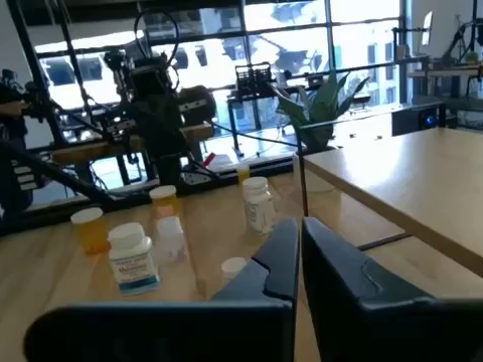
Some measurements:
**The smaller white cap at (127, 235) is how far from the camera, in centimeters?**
39.8

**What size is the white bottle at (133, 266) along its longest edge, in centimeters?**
8.8

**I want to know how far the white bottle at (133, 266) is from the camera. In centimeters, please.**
40.2

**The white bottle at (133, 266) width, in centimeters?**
4.7

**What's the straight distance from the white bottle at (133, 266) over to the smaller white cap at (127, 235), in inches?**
1.6

